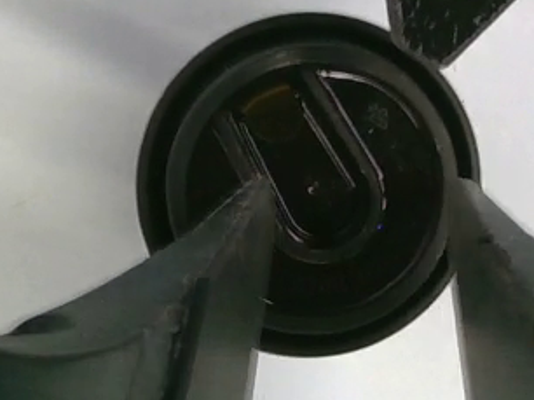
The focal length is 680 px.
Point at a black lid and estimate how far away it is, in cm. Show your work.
Pixel: (308, 102)
Edge pixels: (188, 67), (441, 289)
Span in pixels = √((441 − 188)² + (289 − 67)²) = 337 px
Actual span ≈ 8.4 cm
Depth = focal length × actual span / span in pixels = 680 × 8.4 / 337 = 16.9 cm
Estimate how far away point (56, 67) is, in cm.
25.6
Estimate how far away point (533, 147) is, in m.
0.28
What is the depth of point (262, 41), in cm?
17.1
